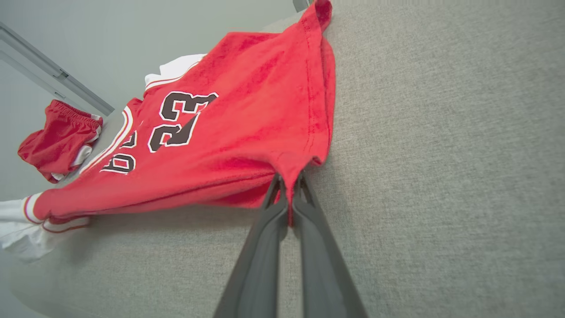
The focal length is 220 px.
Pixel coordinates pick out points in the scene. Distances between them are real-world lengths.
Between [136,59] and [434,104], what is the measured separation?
0.982 m

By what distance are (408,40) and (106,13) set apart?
91.0 centimetres

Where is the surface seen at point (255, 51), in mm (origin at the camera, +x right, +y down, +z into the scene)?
(-36, -139, 284)

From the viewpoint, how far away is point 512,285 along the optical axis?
0.097 metres

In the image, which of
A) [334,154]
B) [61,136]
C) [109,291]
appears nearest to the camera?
[334,154]

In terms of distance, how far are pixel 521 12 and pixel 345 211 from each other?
212mm

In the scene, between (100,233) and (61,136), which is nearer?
(100,233)

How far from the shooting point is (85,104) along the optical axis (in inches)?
35.08

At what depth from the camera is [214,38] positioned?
715 mm

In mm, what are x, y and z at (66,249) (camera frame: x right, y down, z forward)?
(-308, 130, 294)

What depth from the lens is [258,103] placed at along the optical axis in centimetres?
22.4

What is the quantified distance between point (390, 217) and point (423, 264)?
29 mm

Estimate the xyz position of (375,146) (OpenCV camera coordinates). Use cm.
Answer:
(6.7, -0.8, 15.6)

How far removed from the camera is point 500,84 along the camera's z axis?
13.8cm

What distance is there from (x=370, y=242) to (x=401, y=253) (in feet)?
0.055

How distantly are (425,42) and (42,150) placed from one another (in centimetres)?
63.8

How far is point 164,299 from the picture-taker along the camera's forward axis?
7.38 inches

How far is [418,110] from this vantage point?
155 mm

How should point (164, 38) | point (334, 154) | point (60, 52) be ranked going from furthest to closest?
point (60, 52) → point (164, 38) → point (334, 154)

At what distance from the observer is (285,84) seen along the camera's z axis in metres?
0.222

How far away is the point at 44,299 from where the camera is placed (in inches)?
11.13

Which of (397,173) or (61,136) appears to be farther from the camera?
(61,136)

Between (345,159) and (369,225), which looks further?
(345,159)
